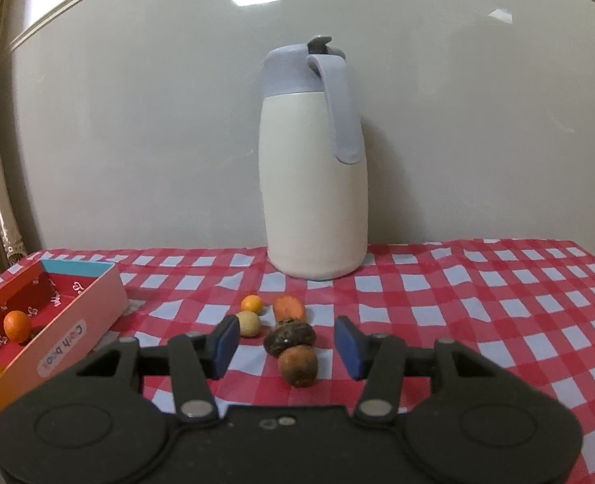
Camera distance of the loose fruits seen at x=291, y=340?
22.1 cm
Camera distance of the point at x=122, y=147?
46.3 cm
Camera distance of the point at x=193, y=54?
39.3 cm
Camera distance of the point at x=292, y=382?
20.6 cm
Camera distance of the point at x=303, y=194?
31.5 cm
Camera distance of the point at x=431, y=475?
3.6 cm
